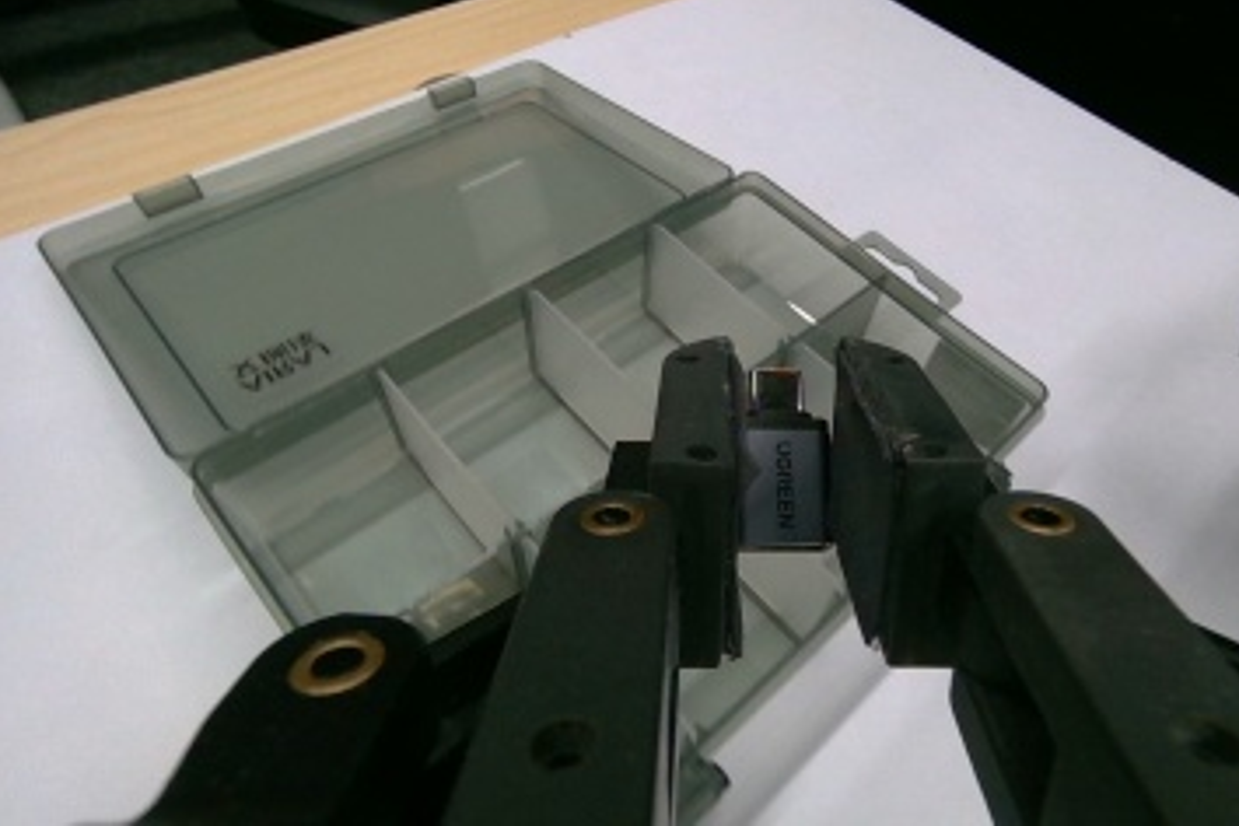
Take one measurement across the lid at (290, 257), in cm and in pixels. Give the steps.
Actual size: about 20.7 cm
Opposite edges: (108, 352), (596, 99)
Apparent size = sqrt((596 - 108)^2 + (352 - 99)^2) = 550 px
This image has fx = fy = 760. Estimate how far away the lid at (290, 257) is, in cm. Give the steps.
Depth = focal length * actual size / apparent size = 760 * 20.7 / 550 = 28.6 cm
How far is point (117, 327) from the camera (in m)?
0.24
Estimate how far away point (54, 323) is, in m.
0.25
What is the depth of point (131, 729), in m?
0.18
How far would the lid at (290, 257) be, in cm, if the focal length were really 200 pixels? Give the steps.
Depth = focal length * actual size / apparent size = 200 * 20.7 / 550 = 7.5 cm
